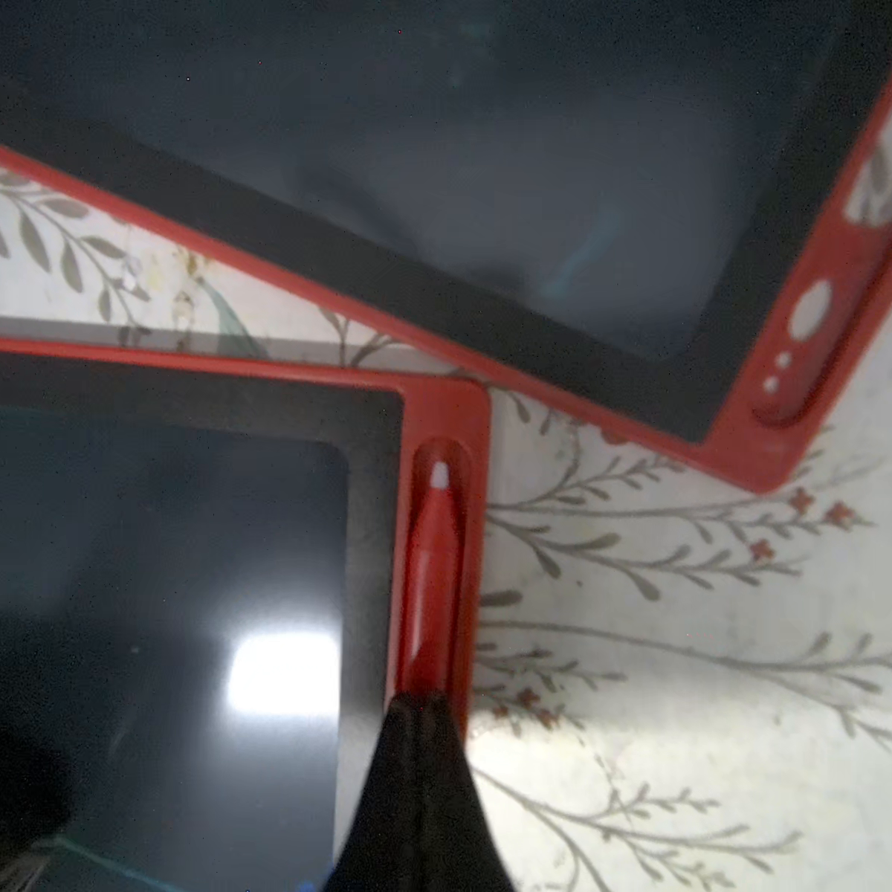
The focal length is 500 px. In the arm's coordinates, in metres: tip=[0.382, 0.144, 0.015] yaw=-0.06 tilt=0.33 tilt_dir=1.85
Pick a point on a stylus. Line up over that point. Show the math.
Stylus: at (432, 570)
Where the gripper would land: (430, 709)
Offset right in the image ≈ 0.000 m
Offset up in the image ≈ 0.029 m
Image right, in the arm's axes = (cos(yaw), sin(yaw)) = (cos(-0.06), sin(-0.06)) = (0.998, -0.060)
Image up, in the arm's axes = (-sin(yaw), cos(yaw)) = (0.060, 0.998)
Move = offset right * image right + offset up * image up = 0.000 * (0.998, -0.060) + 0.029 * (0.060, 0.998) = (0.002, 0.029) m
Target = tip + move = (0.382, 0.144) + (0.002, 0.029) = (0.384, 0.173) m
Length of the move = sqrt(0.002^2 + 0.029^2) = 0.029 m
Lined up before moving (within 0.02 m)? 0.029 >= 0.02, so no
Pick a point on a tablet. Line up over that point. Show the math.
Tablet: at (41, 541)
Where the gripper would land: (430, 709)
Offset right in the image ≈ -0.077 m
Offset up in the image ≈ 0.030 m
Image right, in the arm's axes = (cos(yaw), sin(yaw)) = (cos(-0.06), sin(-0.06)) = (0.998, -0.060)
Image up, in the arm's axes = (-sin(yaw), cos(yaw)) = (0.060, 0.998)
Move = offset right * image right + offset up * image up = -0.077 * (0.998, -0.060) + 0.030 * (0.060, 0.998) = (-0.075, 0.035) m
Target = tip + move = (0.382, 0.144) + (-0.075, 0.035) = (0.307, 0.179) m
Length of the move = sqrt((-0.075)^2 + 0.035^2) = 0.083 m
Lined up before moving (within 0.02 m)? 0.083 >= 0.02, so no
